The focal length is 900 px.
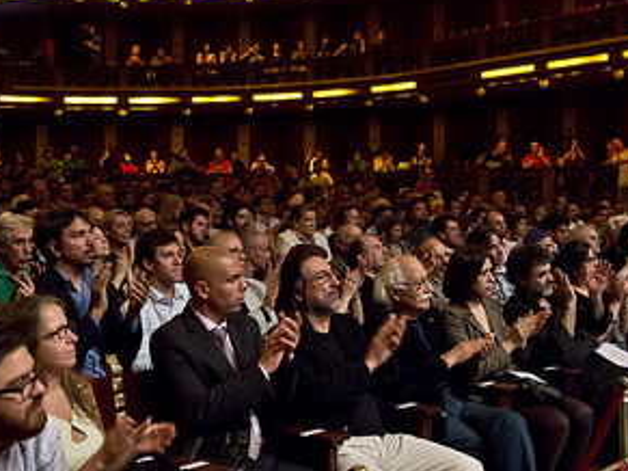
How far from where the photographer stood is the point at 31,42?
797 inches

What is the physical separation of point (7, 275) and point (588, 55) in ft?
39.7

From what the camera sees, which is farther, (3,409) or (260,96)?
(260,96)

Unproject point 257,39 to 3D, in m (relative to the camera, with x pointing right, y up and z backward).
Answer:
(-1.30, 4.51, -20.39)

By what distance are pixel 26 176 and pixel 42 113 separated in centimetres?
688

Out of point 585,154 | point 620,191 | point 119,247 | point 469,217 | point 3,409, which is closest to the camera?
point 3,409

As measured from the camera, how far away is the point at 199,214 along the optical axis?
20.2 ft

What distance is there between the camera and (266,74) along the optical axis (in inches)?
737

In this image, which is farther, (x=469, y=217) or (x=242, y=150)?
(x=242, y=150)

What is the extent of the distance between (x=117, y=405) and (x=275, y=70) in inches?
637

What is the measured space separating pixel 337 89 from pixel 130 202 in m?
8.54

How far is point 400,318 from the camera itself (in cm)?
340

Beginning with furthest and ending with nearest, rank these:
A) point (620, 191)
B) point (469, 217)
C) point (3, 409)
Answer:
point (620, 191)
point (469, 217)
point (3, 409)

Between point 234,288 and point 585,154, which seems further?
point 585,154

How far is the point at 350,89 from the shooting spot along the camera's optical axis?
17.9m

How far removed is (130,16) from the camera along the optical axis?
20.5 m

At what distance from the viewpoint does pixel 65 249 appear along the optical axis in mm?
3986

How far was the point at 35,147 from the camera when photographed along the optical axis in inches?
795

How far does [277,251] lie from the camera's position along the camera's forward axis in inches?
272

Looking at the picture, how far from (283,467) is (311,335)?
54 cm

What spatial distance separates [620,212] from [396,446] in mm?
7346

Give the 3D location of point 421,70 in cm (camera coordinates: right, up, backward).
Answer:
(203, 313, -1697)

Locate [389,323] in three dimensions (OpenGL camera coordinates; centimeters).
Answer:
(27, -32, -336)
